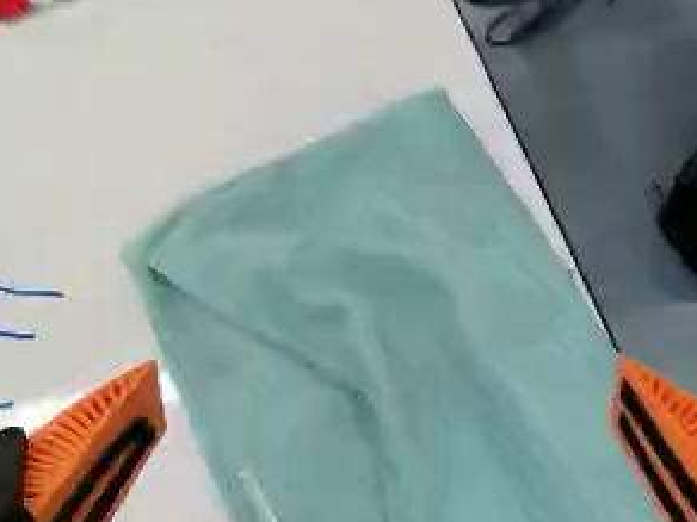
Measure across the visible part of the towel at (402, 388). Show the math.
Real size ≈ 19.7 cm
Opposite edges: (214, 475), (585, 306)
Apparent size = √((585 - 214)² + (475 - 306)²) = 408 px
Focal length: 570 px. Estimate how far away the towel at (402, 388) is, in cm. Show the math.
Distance from the camera = focal length × real size / apparent size = 570 × 19.7 / 408 = 27.5 cm
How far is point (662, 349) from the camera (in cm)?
108.4
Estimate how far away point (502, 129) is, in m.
0.334
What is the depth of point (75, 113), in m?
0.342
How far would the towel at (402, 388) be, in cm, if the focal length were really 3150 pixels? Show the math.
Distance from the camera = focal length × real size / apparent size = 3150 × 19.7 / 408 = 152.1 cm
